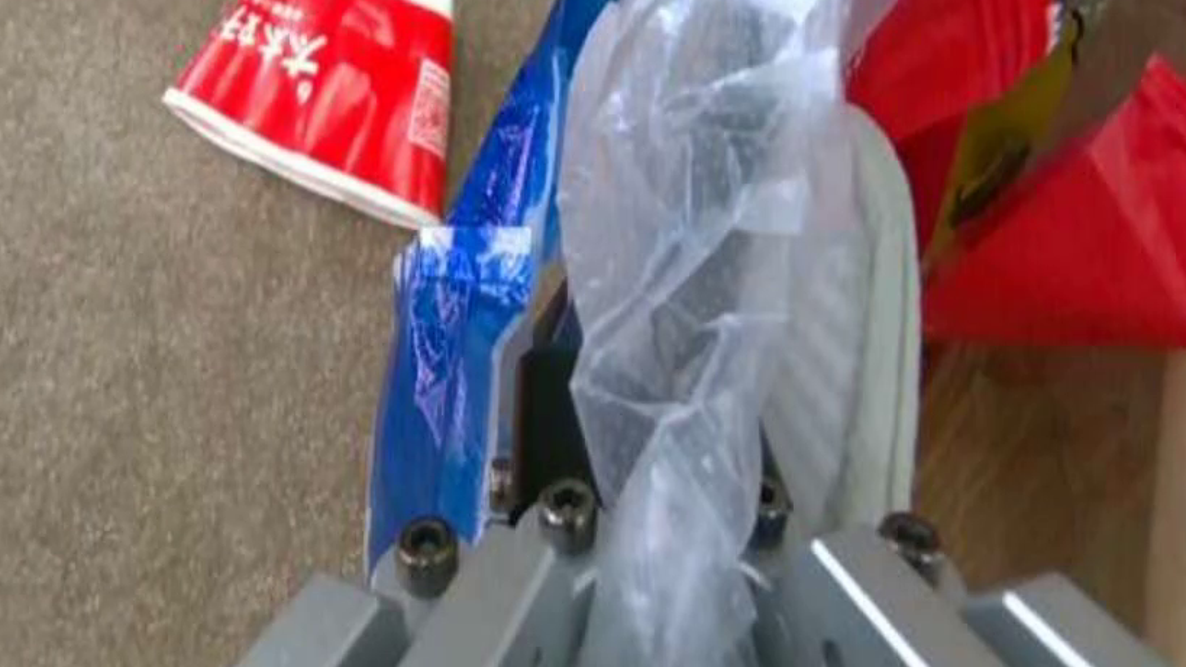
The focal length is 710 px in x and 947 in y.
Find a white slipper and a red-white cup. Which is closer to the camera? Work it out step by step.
White slipper: pixel (875, 292), depth ≈ 11.2 cm
Red-white cup: pixel (326, 87), depth ≈ 38.3 cm
Comparison: 11.2 < 38.3
Closer: white slipper
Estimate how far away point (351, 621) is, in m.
0.078
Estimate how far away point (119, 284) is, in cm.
36.8
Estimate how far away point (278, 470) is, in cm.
35.5
